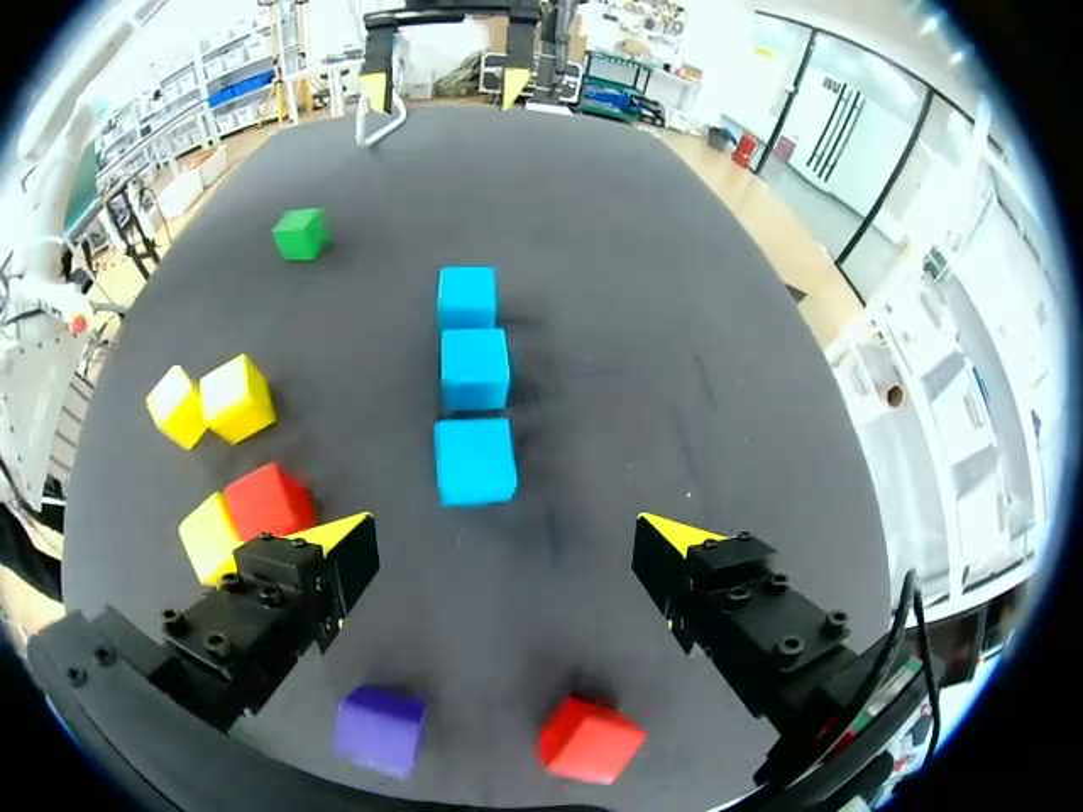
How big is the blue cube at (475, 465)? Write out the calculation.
Physical size ≈ 3.4 cm
Edge pixels: (472, 419), (479, 504)
Size in the image = sqrt((479 - 472)^2 + (504 - 419)^2) = 85 px
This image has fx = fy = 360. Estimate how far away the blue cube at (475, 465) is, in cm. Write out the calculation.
Depth = focal length * physical size / size in the image = 360 * 3.4 / 85 = 14.4 cm
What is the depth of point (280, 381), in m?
0.171
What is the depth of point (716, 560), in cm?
6.9
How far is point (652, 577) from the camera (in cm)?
9.3
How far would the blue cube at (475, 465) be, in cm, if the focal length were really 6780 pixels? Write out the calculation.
Depth = focal length * physical size / size in the image = 6780 * 3.4 / 85 = 271.2 cm
